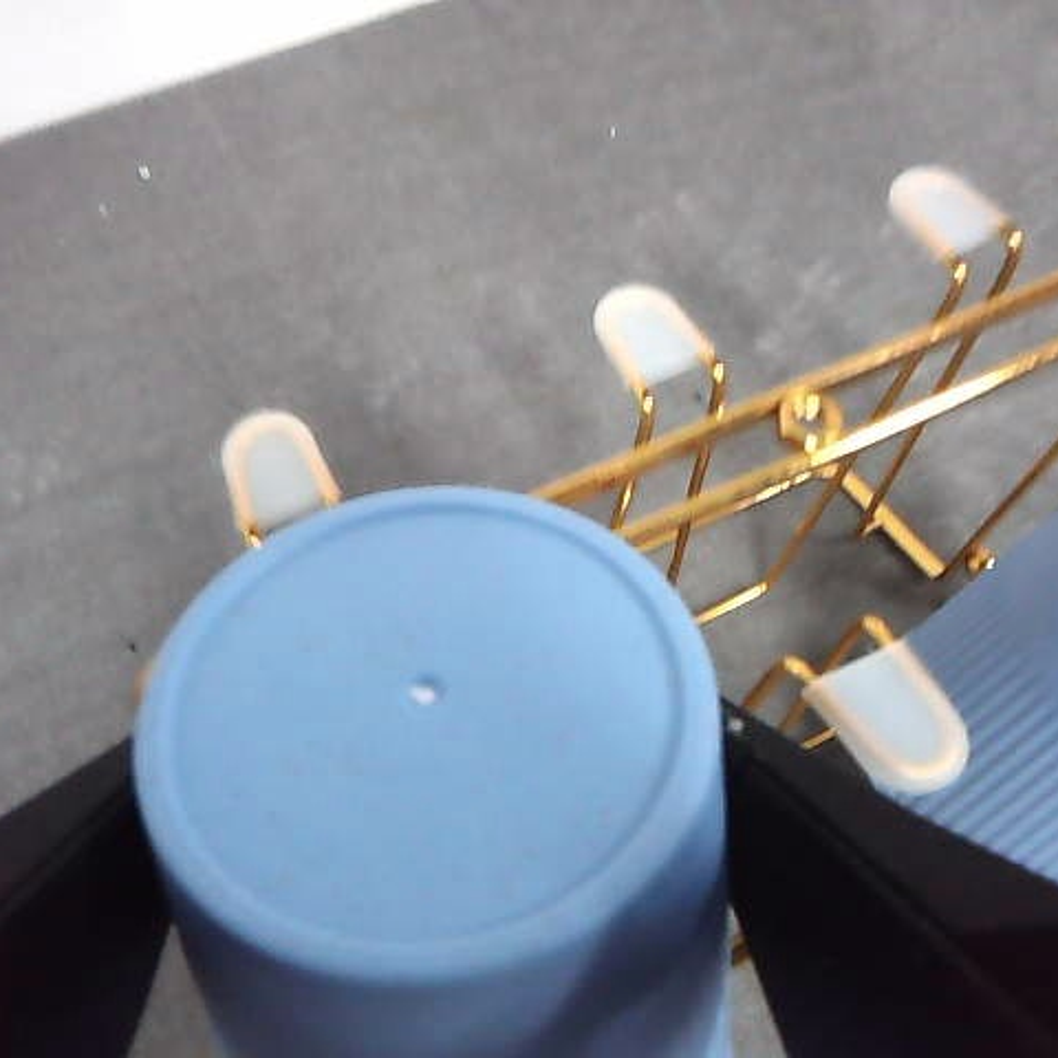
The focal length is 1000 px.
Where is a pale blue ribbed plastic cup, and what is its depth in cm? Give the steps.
Location: (430, 772)
Endpoints: (137, 773), (719, 773)
Size in pixels = 719 - 137 = 582 px
Real size: about 5.3 cm
Distance from the camera = focal length * real size / size in pixels = 1000 * 5.3 / 582 = 9.1 cm
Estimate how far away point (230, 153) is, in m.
0.474
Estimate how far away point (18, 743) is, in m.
0.328
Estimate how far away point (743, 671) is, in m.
0.329
